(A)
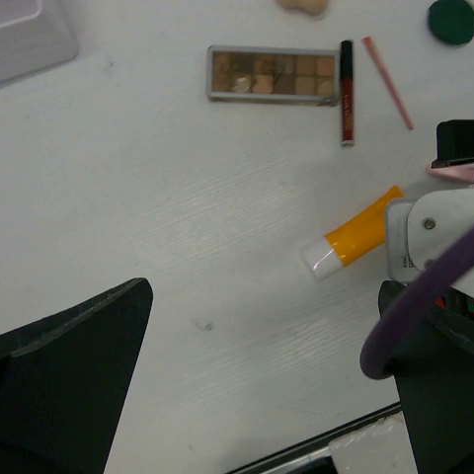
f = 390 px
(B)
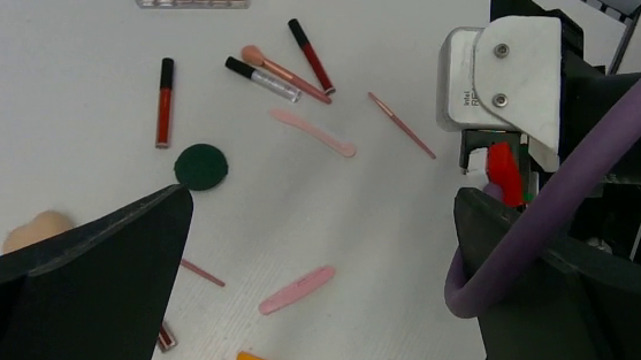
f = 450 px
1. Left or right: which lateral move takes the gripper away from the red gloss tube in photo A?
Left.
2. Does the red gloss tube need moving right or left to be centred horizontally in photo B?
Right.
